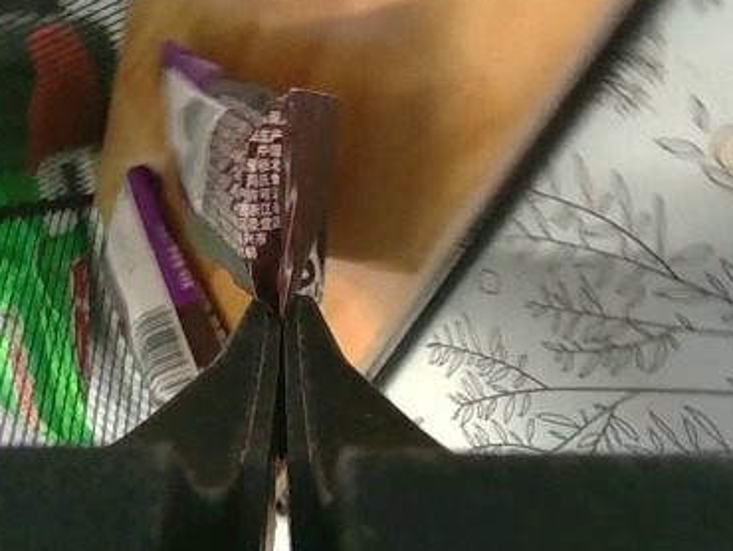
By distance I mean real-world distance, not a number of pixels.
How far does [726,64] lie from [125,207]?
19.5cm

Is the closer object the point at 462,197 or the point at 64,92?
the point at 462,197

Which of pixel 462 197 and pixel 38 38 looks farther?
pixel 38 38

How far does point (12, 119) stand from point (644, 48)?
243mm

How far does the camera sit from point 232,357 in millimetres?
109

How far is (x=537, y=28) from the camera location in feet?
0.432

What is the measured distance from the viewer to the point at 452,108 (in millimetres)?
151

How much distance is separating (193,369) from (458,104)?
0.420ft

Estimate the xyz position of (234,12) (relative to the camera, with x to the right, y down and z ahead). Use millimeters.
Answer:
(-35, -71, 202)

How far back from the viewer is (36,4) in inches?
12.94

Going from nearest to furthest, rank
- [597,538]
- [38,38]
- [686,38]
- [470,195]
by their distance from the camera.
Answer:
1. [597,538]
2. [686,38]
3. [470,195]
4. [38,38]

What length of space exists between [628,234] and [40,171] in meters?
0.247

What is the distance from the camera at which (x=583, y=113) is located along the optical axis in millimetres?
146

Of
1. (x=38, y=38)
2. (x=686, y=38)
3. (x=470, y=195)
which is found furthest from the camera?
(x=38, y=38)

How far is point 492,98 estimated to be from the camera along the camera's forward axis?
0.143m

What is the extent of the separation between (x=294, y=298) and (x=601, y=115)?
0.065 meters

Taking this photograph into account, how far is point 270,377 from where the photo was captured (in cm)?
10.2

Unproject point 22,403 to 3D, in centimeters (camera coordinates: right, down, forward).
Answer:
(-16.6, 6.2, 36.5)

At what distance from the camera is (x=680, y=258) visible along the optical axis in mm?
139

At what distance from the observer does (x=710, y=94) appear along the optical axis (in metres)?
0.128

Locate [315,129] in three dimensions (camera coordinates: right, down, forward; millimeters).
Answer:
(-9, -27, 140)

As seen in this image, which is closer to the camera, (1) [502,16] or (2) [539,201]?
(1) [502,16]

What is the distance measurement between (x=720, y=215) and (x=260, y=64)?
11.7cm
